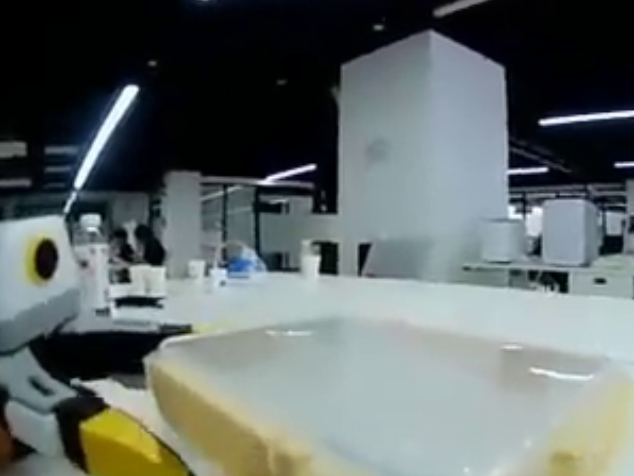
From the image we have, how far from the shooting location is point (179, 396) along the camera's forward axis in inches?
6.23

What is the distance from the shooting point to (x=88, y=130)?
556.5 cm

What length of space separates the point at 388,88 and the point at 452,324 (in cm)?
326.3

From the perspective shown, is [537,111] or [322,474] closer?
[322,474]

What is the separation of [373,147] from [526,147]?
2.287 meters

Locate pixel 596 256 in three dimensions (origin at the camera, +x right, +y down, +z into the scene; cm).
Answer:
(172.1, 7.1, 240.6)

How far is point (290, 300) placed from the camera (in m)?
1.029

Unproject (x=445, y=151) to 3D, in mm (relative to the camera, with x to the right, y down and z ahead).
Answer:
(950, -670, 3273)

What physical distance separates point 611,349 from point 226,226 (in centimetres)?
588.1

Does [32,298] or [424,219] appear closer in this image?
[32,298]

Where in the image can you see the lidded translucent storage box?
[396, 419]

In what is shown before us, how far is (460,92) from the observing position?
3421 millimetres

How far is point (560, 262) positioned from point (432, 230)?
3.331 feet

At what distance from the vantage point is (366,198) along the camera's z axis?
374.6cm

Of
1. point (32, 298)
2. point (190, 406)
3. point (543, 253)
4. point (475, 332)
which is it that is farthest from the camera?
point (543, 253)

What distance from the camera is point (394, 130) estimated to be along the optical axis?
11.578 feet

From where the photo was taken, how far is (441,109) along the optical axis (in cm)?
327.0

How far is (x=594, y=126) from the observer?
4529 millimetres
